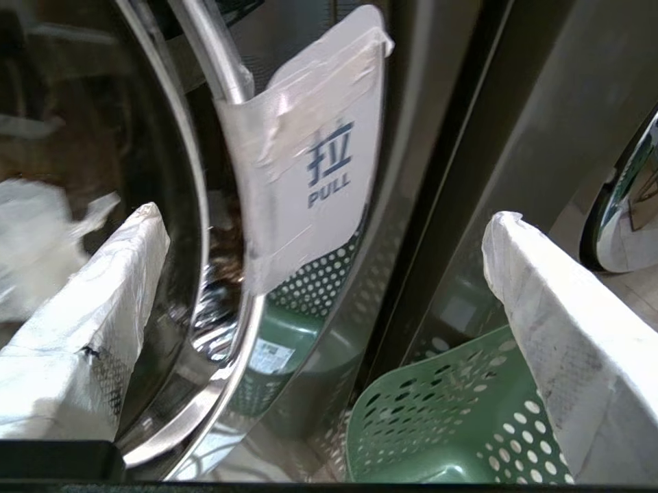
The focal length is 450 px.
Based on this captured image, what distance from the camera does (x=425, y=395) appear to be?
0.505 metres

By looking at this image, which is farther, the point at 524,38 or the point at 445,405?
the point at 445,405

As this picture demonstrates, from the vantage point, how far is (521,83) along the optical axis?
24.6 cm

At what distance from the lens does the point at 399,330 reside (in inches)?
16.47

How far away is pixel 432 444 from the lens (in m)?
0.609

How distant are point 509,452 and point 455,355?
6.31 inches

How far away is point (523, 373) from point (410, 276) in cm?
20.2

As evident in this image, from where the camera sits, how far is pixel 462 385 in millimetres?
519

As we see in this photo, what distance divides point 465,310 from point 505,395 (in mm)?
140

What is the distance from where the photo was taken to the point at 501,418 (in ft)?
1.714

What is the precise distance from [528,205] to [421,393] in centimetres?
25.3

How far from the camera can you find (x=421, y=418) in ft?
1.783

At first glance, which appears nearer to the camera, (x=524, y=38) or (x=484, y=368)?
(x=524, y=38)

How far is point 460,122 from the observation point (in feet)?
0.859

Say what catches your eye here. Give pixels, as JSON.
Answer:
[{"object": "chrome ring", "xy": [230, 383]}]

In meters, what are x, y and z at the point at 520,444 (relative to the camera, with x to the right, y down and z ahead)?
(0.209, 0.219, 0.511)

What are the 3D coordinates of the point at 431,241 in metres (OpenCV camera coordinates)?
(0.073, -0.004, 0.336)

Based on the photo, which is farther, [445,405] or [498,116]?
[445,405]
